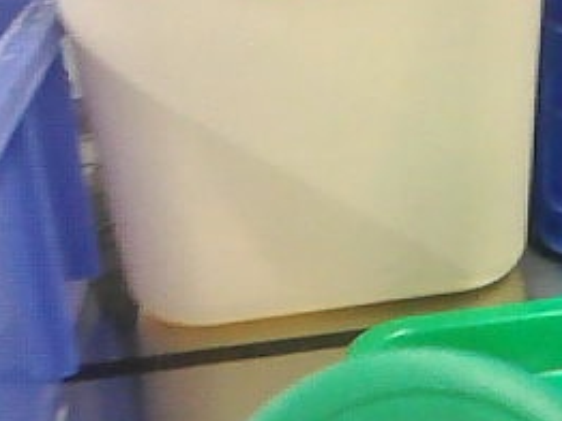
From the camera, how far is the spot at (140, 394)? Tell me briefly. Answer: Roughly 52.4 cm.
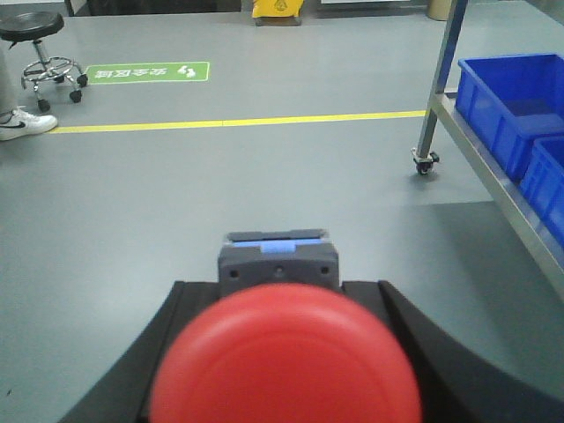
From the camera, how far is the spot at (414, 353)? Tell me briefly. Answer: Roughly 9.0 cm.
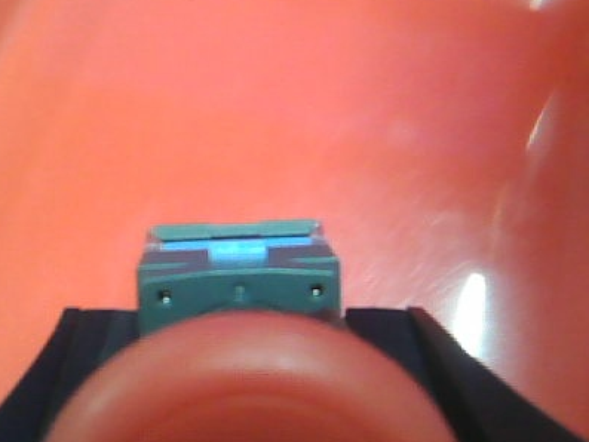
From the camera, how far is the spot at (5, 103)? Tell me briefly. Answer: Roughly 23.2 cm.
